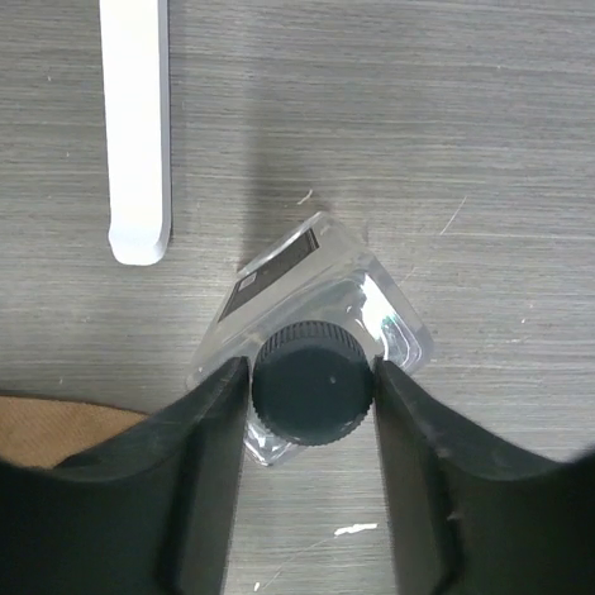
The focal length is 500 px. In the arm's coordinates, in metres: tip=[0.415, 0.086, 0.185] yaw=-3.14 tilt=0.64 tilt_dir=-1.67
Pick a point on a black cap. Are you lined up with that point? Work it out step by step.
Black cap: at (312, 391)
Spot straight below the gripper: (310, 369)
Gap right in the image ≈ 0.000 m
Gap up in the image ≈ -0.002 m
Image right, in the arm's axes = (cos(yaw), sin(yaw)) = (cos(-3.14), sin(-3.14)) = (-1.000, -0.002)
Image up, in the arm's axes = (-sin(yaw), cos(yaw)) = (0.002, -1.000)
Move = gap right × image right + gap up × image up = 0.000 × (-1.000, -0.002) + (-0.002) × (0.002, -1.000) = (0.000, 0.002) m
New position = tip + move = (0.415, 0.086) + (0.000, 0.002) = (0.415, 0.088) m
Length of the move = √(0.000² + 0.002²) = 0.002 m
Lined up (within 0.02 m)? 0.002 < 0.02, so yes
